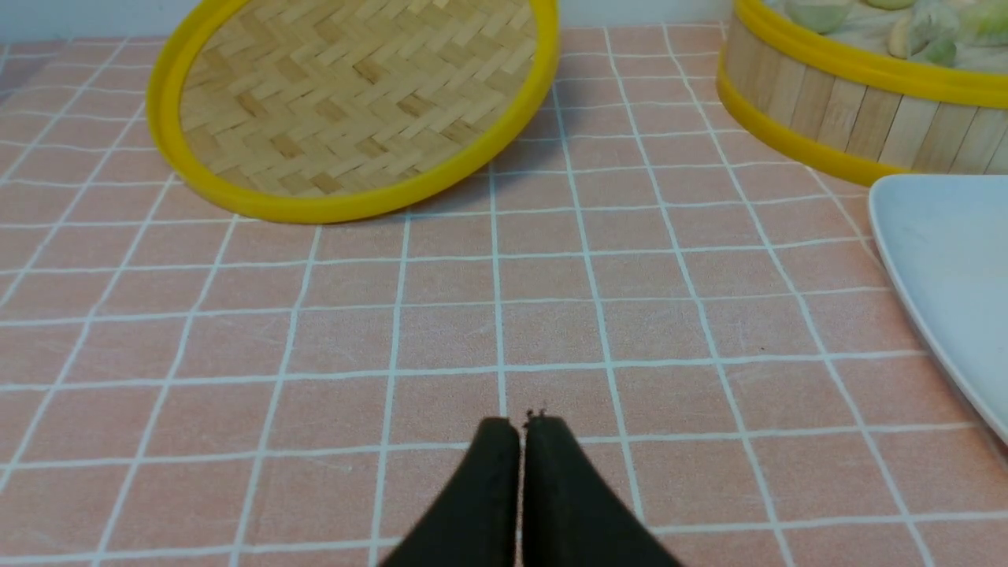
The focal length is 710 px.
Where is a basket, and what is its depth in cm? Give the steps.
Position in the image: (850, 109)
Endpoints: (843, 178), (880, 53)
Span in pixels = √((880 - 843)² + (178 - 53)²) = 130 px
Real span ≈ 7.1 cm
Distance = focal length × real span / span in pixels = 710 × 7.1 / 130 = 38.8 cm
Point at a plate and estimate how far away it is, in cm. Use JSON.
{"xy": [944, 268], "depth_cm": 35.1}
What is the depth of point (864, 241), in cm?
37.6
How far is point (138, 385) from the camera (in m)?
0.306
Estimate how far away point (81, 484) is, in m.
0.270
